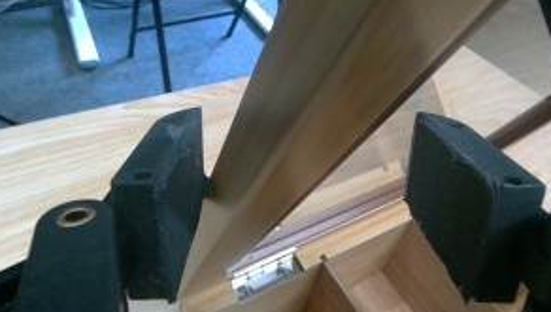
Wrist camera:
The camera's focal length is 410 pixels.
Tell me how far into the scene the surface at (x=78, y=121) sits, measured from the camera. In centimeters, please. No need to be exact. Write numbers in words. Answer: Thirty-nine centimetres.
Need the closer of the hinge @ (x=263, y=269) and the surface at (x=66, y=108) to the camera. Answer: The hinge @ (x=263, y=269).
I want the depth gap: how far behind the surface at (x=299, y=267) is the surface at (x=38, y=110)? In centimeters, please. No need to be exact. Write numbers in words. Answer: One hundred two centimetres.
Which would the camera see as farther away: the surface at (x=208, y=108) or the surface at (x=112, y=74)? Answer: The surface at (x=112, y=74).
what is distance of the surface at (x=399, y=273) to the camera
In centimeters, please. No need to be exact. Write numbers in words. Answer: Twenty-nine centimetres.
